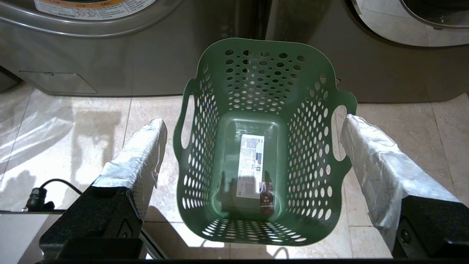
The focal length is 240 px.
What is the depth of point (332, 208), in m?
0.407
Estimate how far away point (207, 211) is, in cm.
59.4
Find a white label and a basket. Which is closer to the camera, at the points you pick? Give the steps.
White label: at (250, 165), depth ≈ 72.1 cm
Basket: at (315, 110), depth ≈ 53.1 cm
Comparison: 53.1 < 72.1
Closer: basket
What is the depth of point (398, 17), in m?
0.423
